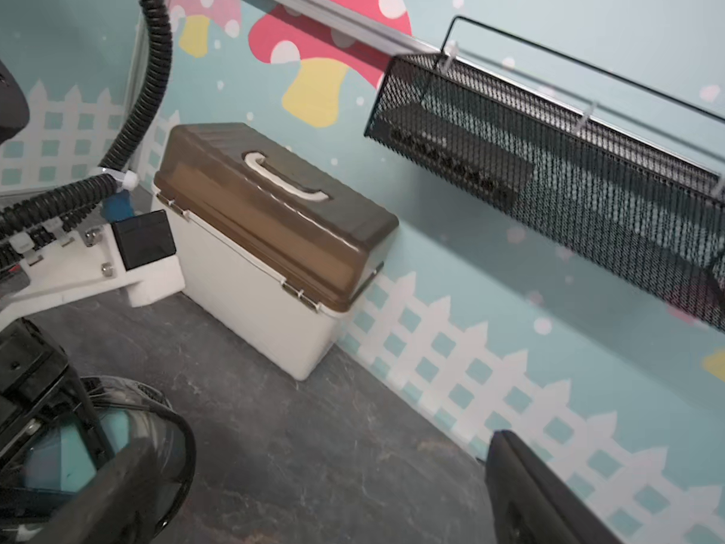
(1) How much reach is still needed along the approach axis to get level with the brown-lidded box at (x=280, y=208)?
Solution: 0.401 metres
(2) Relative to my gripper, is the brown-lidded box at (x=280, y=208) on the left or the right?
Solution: left
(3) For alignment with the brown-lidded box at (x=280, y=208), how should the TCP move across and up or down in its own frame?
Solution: 0.049 metres left; 0.101 metres down
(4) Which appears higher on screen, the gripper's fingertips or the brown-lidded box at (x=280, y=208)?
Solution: the brown-lidded box at (x=280, y=208)
